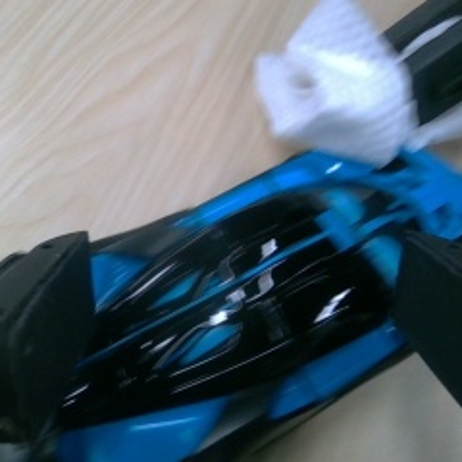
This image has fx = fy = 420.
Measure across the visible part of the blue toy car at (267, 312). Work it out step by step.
Real span: about 5.9 cm
Opposite edges: (219, 198), (309, 410)
Span in the image = sqrt((309 - 219)^2 + (410 - 198)^2) = 230 px
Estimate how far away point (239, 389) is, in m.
0.092
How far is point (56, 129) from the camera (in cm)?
16.8
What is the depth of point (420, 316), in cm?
8.1
